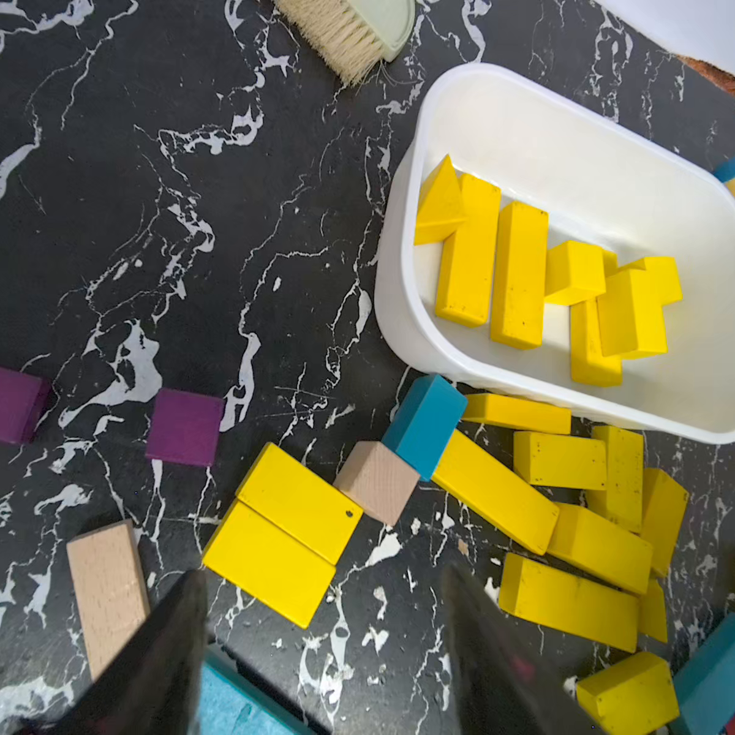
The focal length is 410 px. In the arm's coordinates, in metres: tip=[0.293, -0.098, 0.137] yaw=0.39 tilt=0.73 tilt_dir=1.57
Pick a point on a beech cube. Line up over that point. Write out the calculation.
Beech cube: pixel (376, 484)
Where the gripper would land: (256, 516)
Gap right in the image ≈ 0.057 m
Gap up in the image ≈ 0.012 m
Image right, in the arm's axes = (cos(yaw), sin(yaw)) = (cos(0.39), sin(0.39)) = (0.925, 0.380)
Image up, in the arm's axes = (-sin(yaw), cos(yaw)) = (-0.380, 0.925)
Move = gap right × image right + gap up × image up = 0.057 × (0.925, 0.380) + 0.012 × (-0.380, 0.925) = (0.048, 0.033) m
Goal = tip + move = (0.293, -0.098) + (0.048, 0.033) = (0.341, -0.065) m
Distance to move = √(0.048² + 0.033²) = 0.058 m
Already lined up (within 0.02 m)? 0.058 ≥ 0.02, so no
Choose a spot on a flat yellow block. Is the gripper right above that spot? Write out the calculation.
Flat yellow block: pixel (281, 535)
Where the gripper would land: (256, 516)
Gap right in the image ≈ 0.012 m
Gap up in the image ≈ -0.009 m
Image right, in the arm's axes = (cos(yaw), sin(yaw)) = (cos(0.39), sin(0.39)) = (0.925, 0.380)
Image up, in the arm's axes = (-sin(yaw), cos(yaw)) = (-0.380, 0.925)
Move = gap right × image right + gap up × image up = 0.012 × (0.925, 0.380) + (-0.009) × (-0.380, 0.925) = (0.015, -0.004) m
Goal = tip + move = (0.293, -0.098) + (0.015, -0.004) = (0.308, -0.102) m
Distance to move = √(0.015² + (-0.004)²) = 0.016 m
Lined up (within 0.02 m)? 0.016 < 0.02, so yes
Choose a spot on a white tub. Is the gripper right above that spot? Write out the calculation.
White tub: pixel (580, 158)
Where the gripper would land: (256, 516)
Gap right in the image ≈ 0.194 m
Gap up in the image ≈ 0.196 m
Image right, in the arm's axes = (cos(yaw), sin(yaw)) = (cos(0.39), sin(0.39)) = (0.925, 0.380)
Image up, in the arm's axes = (-sin(yaw), cos(yaw)) = (-0.380, 0.925)
Move = gap right × image right + gap up × image up = 0.194 × (0.925, 0.380) + 0.196 × (-0.380, 0.925) = (0.105, 0.255) m
Goal = tip + move = (0.293, -0.098) + (0.105, 0.255) = (0.398, 0.157) m
Distance to move = √(0.105² + 0.255²) = 0.276 m
Lined up (within 0.02 m)? 0.276 ≥ 0.02, so no
